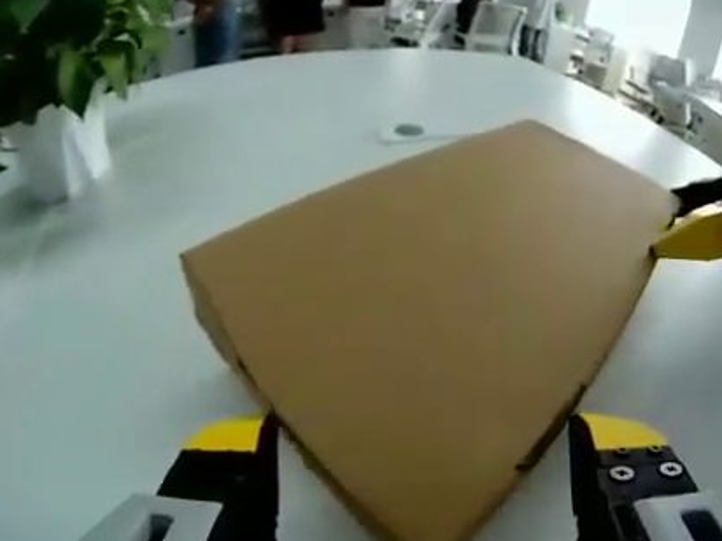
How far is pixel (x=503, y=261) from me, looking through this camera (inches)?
5.8 inches
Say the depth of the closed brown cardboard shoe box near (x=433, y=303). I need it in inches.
5.2 inches
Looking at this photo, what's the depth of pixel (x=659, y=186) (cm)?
21.0 centimetres
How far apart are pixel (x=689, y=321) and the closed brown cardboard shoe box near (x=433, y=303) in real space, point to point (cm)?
27.8 centimetres
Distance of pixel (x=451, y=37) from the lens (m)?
2.495 metres
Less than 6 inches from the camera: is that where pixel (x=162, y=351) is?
nope
